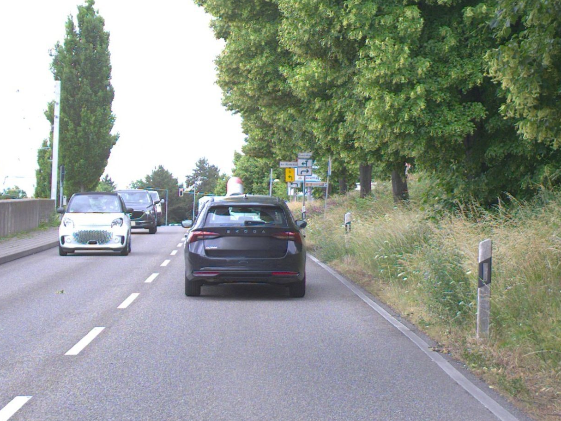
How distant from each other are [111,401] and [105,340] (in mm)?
4753

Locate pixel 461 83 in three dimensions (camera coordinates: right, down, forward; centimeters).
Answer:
(288, -201, 2523)

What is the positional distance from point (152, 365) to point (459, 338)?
3701 millimetres

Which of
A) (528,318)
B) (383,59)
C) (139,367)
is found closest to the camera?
(139,367)

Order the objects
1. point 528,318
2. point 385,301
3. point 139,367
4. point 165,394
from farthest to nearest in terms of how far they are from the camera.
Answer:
1. point 385,301
2. point 528,318
3. point 139,367
4. point 165,394

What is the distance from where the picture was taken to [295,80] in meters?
41.7

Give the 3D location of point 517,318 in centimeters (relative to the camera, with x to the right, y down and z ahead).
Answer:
(235, 106, 1567)

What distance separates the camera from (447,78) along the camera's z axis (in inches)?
999

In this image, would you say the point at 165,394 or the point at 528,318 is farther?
the point at 528,318

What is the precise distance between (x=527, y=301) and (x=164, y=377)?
4.33 metres

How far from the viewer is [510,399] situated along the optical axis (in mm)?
11826

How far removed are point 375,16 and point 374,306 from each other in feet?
18.0

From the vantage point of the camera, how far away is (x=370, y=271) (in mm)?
30448

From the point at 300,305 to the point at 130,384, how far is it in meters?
9.19

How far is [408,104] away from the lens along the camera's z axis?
81.9 ft

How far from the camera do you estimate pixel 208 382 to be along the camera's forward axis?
12777 millimetres

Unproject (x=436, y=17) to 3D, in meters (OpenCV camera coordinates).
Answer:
(2.58, -3.17, 26.19)

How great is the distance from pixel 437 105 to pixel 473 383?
12287 mm

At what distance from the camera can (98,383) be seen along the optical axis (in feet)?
41.3

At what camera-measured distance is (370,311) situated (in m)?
20.9

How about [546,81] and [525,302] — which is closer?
[546,81]

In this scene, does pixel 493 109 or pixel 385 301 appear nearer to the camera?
pixel 385 301

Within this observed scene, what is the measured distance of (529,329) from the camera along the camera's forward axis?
49.7 feet
